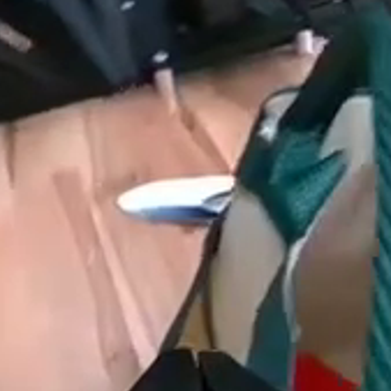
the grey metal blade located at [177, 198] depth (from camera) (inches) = 17.1
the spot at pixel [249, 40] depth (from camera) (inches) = 21.9
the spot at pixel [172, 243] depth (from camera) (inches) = 16.1
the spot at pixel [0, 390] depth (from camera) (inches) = 13.3
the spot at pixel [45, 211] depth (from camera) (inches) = 17.7
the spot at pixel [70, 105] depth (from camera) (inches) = 21.8
